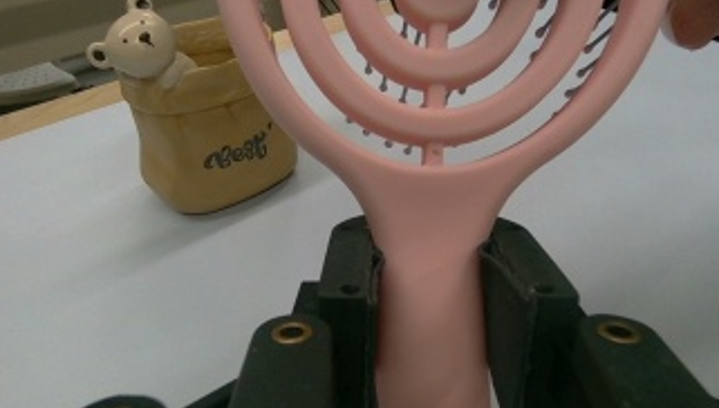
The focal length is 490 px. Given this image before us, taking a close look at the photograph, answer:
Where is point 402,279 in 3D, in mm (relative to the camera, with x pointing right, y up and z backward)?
(7, -13, -81)

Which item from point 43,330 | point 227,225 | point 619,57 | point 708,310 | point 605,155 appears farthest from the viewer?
point 605,155

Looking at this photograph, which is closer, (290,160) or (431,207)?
(431,207)

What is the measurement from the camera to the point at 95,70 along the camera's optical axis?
6.239 feet

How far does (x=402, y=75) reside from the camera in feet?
0.267

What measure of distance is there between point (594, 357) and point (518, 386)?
0.57 inches

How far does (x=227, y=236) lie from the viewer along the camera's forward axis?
25.1 centimetres

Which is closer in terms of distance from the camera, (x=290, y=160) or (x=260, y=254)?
(x=260, y=254)

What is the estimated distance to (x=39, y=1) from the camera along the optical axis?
120.4 cm

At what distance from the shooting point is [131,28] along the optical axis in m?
0.202

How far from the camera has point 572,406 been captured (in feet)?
0.223

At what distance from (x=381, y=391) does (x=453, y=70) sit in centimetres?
5.6

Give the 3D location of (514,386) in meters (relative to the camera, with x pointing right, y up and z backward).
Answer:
(0.024, -0.028, -0.072)

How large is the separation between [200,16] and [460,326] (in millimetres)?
1531

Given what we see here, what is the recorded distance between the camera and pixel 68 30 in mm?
1265

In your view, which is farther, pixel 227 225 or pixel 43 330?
pixel 227 225

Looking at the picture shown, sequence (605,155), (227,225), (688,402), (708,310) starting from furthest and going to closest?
(605,155) > (227,225) > (708,310) > (688,402)

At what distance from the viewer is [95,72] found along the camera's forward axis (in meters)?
1.894

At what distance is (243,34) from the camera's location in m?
0.082

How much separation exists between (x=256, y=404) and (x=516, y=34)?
0.067 m

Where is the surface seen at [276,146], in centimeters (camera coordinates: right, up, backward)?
(-4.4, 3.0, -26.3)

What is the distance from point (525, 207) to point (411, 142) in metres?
0.187

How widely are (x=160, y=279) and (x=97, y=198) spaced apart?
0.088 meters
